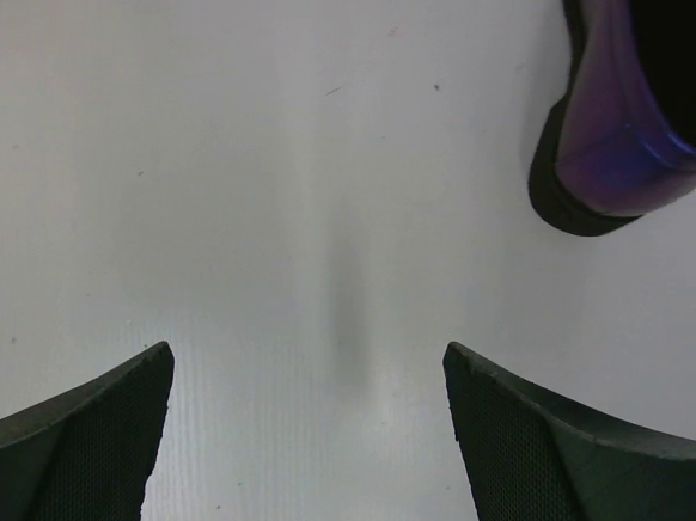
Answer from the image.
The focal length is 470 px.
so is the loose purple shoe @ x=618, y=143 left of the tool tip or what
No.

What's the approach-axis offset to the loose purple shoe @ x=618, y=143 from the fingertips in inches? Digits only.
5.3

